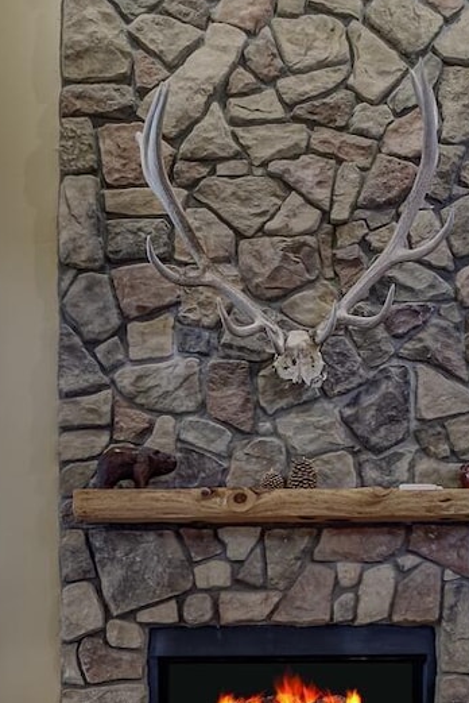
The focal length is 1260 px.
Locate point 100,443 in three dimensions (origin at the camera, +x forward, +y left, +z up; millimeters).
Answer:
(5065, 532, -364)

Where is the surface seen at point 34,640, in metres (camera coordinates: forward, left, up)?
(5.09, 0.79, -1.15)

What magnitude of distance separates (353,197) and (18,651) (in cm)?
226

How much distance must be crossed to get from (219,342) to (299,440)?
1.67ft

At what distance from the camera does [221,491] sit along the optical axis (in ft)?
15.7

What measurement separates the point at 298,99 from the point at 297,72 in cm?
11

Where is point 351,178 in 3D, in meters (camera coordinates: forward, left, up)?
(5.11, -0.47, 0.70)

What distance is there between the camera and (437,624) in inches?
199

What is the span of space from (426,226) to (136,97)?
129 cm

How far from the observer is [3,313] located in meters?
5.17

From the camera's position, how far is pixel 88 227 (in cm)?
511

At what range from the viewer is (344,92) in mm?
5153

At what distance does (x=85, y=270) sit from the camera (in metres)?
5.11

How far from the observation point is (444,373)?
5093 millimetres

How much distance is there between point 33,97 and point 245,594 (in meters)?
2.19

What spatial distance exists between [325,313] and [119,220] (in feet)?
2.99

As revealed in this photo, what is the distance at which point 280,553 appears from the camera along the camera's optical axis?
199 inches

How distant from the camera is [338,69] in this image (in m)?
5.16
